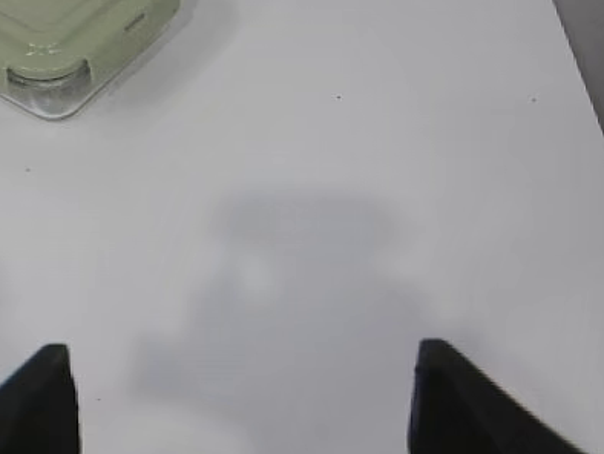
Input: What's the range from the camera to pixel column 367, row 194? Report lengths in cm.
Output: The estimated depth of pixel column 367, row 194 from the camera is 43.6 cm.
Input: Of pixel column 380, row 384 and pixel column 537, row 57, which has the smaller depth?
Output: Of pixel column 380, row 384 and pixel column 537, row 57, nearest the camera position is pixel column 380, row 384.
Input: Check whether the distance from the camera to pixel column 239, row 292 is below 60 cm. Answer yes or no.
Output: yes
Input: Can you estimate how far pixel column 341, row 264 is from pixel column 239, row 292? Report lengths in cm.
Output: A string stretched from pixel column 239, row 292 to pixel column 341, row 264 would measure 5.8 cm.
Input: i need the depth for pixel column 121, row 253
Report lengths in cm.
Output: The estimated depth of pixel column 121, row 253 from the camera is 39.2 cm.
